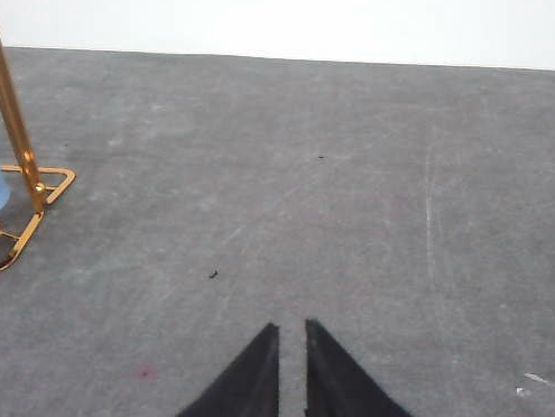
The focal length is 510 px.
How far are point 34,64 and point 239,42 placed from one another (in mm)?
257

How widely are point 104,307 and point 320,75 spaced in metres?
0.445

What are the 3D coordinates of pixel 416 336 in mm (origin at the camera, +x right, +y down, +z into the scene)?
(76, 70, 275)

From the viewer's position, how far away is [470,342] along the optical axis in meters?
0.273

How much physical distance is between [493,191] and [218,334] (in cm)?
26.2

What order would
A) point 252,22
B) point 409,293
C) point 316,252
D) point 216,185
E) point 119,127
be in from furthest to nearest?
point 252,22 > point 119,127 > point 216,185 > point 316,252 > point 409,293

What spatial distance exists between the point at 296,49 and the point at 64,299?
503 mm

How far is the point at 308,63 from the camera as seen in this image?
0.687m

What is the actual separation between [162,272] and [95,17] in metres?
0.499

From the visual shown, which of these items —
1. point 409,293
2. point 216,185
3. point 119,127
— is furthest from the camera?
point 119,127

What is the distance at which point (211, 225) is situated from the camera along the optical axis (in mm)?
359

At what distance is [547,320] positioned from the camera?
0.945 feet

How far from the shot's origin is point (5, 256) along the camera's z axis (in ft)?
1.064

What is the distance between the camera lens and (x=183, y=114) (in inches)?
20.50

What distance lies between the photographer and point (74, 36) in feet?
2.291

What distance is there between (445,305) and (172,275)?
166mm

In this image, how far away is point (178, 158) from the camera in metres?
0.441

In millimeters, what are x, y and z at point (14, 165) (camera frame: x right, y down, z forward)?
(-216, -35, 425)

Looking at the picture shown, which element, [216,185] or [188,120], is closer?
[216,185]

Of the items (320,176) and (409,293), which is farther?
(320,176)

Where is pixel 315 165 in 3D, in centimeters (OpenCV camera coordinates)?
(3.3, -3.8, 43.9)

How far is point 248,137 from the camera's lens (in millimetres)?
482

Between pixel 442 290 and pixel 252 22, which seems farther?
pixel 252 22
